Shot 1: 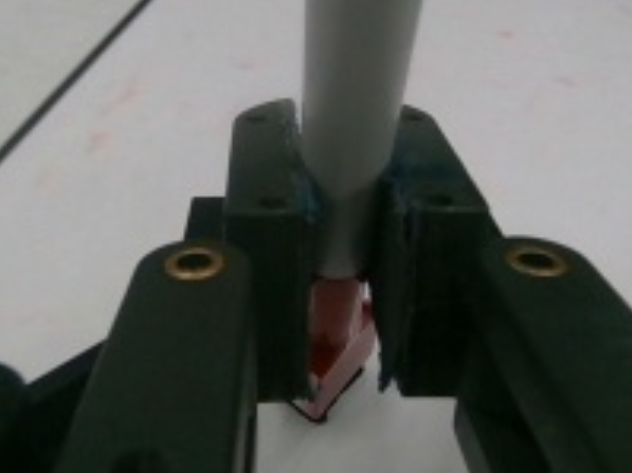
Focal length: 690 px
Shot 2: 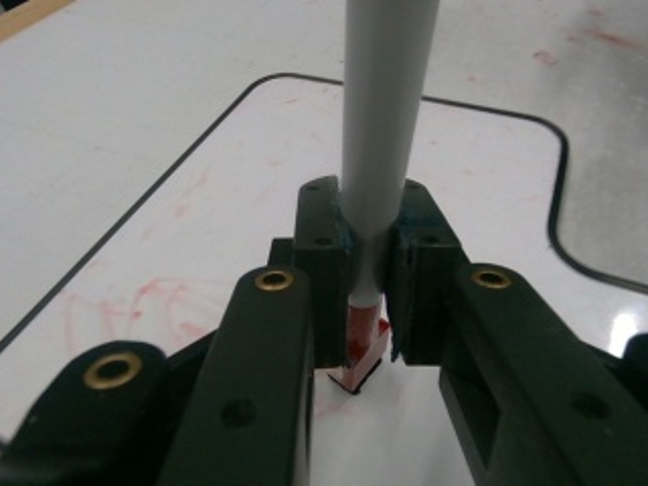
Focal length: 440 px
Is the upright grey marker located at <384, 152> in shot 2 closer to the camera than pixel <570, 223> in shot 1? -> yes
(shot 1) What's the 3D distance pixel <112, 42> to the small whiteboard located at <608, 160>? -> 13 cm
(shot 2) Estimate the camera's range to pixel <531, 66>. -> 24 cm
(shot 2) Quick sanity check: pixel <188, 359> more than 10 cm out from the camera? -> no
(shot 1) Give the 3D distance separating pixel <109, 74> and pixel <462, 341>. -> 13 cm
